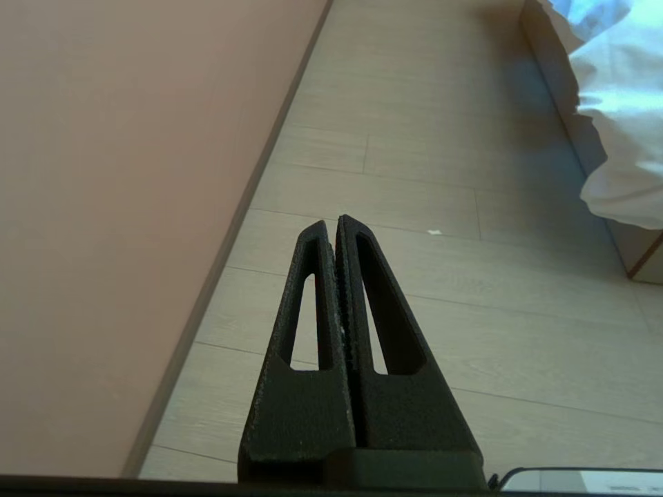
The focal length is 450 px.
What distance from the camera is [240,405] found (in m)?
0.77

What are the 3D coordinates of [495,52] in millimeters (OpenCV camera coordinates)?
(643, -773, 1850)

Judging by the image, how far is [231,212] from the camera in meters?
1.02

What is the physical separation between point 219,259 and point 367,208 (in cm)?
41.0

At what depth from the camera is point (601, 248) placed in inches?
43.56

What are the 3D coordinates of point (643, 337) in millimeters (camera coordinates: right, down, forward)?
(612, 175, 936)

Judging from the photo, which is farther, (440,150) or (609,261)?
(440,150)

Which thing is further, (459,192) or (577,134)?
(577,134)

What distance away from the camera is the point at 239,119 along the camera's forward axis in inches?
38.75

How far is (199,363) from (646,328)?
88.6cm

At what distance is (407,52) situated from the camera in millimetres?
1831

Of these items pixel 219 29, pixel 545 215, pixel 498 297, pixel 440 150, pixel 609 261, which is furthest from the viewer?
pixel 440 150

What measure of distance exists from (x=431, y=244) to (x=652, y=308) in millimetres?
461

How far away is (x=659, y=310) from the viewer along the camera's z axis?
98.6 cm

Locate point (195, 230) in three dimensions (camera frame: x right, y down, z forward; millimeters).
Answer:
(-250, -33, 815)

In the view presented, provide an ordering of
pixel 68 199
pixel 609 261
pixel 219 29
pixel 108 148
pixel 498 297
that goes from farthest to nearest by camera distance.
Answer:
pixel 609 261, pixel 498 297, pixel 219 29, pixel 108 148, pixel 68 199

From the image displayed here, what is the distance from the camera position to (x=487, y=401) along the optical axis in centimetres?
81.9

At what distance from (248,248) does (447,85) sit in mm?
1024

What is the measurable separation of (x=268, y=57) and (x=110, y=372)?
887 millimetres

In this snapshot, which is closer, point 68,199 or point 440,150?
point 68,199

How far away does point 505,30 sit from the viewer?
2018mm

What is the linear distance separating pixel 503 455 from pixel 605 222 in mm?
699

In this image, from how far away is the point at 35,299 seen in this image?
0.40m
